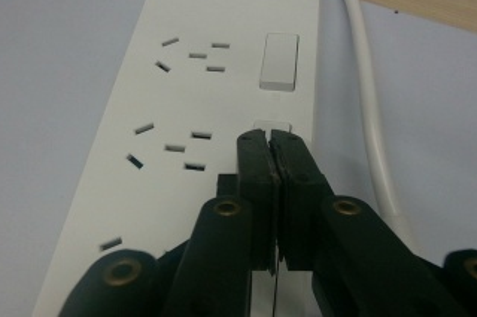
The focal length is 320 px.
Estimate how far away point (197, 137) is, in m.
0.115
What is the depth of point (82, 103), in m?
0.163
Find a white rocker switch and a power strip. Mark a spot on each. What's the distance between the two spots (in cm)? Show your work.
White rocker switch: pixel (276, 70), depth ≈ 13.1 cm
Power strip: pixel (215, 81), depth ≈ 13.3 cm
Gap across the image ≈ 2.5 cm
Depth gap = 13.3 - 13.1 = 0.2 cm
Distance = sqrt(gap across the image^2 + depth gap^2) = sqrt(2.5^2 + 0.2^2) = 2.5 cm
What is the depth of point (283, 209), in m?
0.077
